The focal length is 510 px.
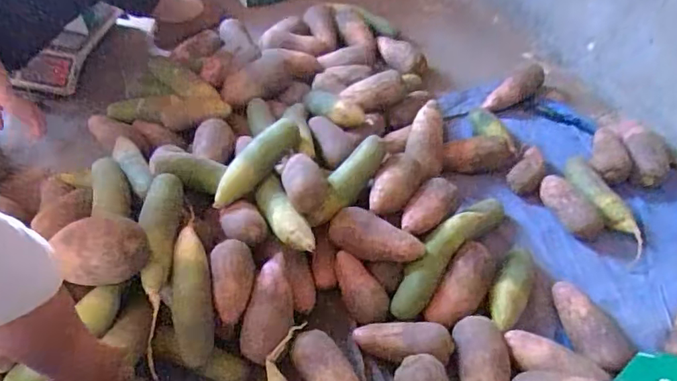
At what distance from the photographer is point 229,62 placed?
3.670 feet

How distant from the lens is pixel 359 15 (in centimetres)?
127.0

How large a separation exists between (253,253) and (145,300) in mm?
173

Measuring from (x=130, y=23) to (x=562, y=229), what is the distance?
1.07 metres

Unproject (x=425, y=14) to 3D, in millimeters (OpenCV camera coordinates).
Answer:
(233, -470, 1426)

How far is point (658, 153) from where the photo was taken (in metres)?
1.05

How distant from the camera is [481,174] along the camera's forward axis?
1069 millimetres

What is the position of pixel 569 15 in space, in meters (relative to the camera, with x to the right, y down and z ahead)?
(0.600, -0.452, 1.393)

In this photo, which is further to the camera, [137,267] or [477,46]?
[477,46]

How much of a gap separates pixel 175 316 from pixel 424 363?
37.2cm

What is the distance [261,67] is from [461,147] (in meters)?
0.45

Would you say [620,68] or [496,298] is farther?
[620,68]

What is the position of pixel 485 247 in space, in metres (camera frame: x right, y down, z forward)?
(0.248, 0.097, 0.869)

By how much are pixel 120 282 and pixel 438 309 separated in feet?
1.59

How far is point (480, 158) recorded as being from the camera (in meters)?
1.07

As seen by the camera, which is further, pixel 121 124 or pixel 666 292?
pixel 121 124

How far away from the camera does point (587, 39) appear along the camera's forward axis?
1278 mm

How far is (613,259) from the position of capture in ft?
3.02

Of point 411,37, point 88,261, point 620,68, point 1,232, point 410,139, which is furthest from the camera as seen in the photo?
point 411,37

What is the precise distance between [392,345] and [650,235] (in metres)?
0.55

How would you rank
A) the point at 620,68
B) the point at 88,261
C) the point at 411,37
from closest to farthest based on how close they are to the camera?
the point at 88,261
the point at 620,68
the point at 411,37

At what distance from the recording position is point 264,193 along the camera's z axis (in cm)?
85.1

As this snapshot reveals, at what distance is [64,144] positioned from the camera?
3.403 ft
